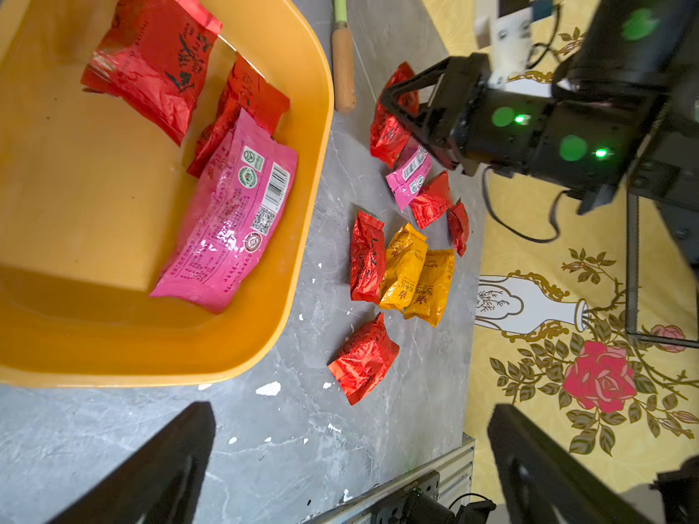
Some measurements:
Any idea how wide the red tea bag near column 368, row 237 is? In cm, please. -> 4.3 centimetres or so.
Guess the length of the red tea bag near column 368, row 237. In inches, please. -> Around 3.9 inches long.
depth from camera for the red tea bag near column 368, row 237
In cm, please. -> It's about 34.5 centimetres away.
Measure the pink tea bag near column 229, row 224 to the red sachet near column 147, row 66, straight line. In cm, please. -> Looks like 9.4 centimetres.
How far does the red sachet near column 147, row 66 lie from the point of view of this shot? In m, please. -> The camera is 0.169 metres from the red sachet near column 147, row 66.
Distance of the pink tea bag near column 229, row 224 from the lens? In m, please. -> About 0.195 metres.
